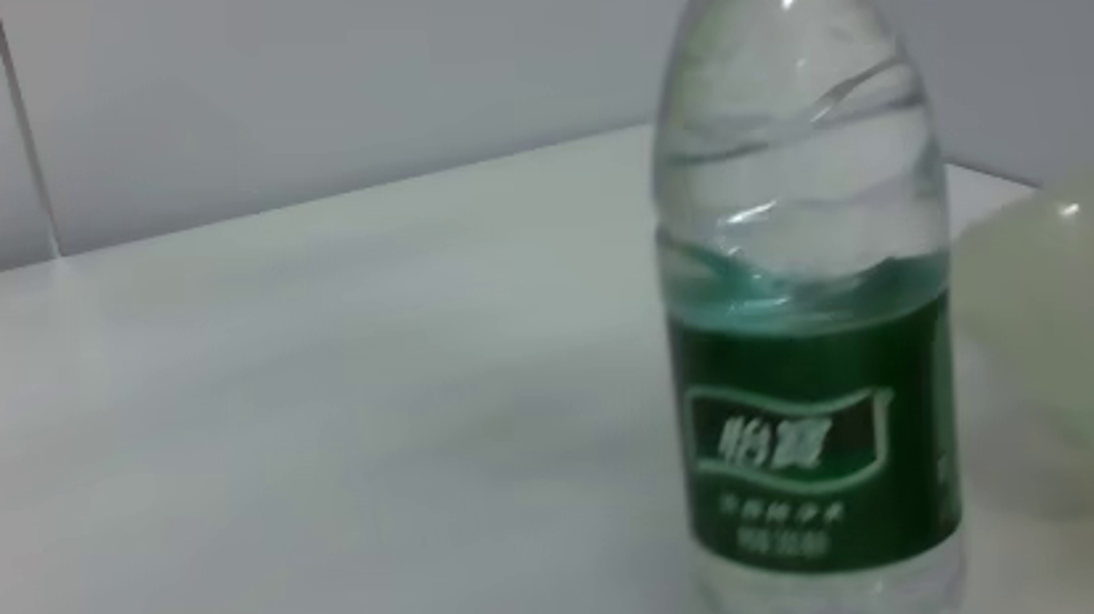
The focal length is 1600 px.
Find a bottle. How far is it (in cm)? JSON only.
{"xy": [798, 168], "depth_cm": 32.5}
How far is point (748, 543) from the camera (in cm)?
35.5
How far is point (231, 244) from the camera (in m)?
0.82
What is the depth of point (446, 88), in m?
0.90
